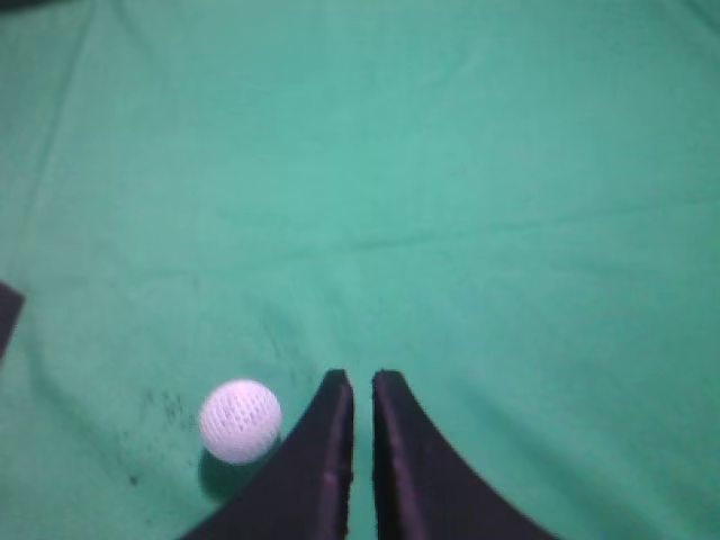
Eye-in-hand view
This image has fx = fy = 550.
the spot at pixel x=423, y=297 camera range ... 32.7 cm.
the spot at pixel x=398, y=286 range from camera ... 33.3 cm.
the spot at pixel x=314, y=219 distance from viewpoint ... 36.7 cm.
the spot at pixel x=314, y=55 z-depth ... 45.2 cm.
